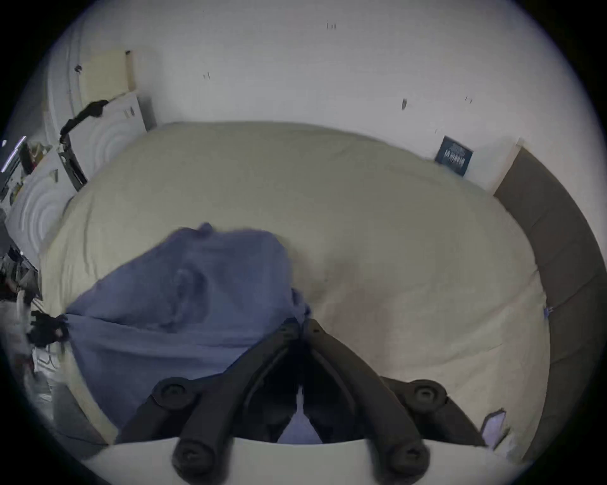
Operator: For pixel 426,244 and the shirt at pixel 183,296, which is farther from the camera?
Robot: pixel 426,244
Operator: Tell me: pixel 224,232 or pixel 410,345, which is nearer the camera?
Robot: pixel 410,345
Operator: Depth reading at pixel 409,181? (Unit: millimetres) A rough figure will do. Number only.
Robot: 424
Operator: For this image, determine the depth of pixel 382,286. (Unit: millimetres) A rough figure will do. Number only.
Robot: 238
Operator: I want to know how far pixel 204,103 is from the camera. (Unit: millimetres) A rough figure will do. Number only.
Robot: 721
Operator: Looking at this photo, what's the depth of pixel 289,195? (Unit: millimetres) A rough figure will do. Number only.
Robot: 342
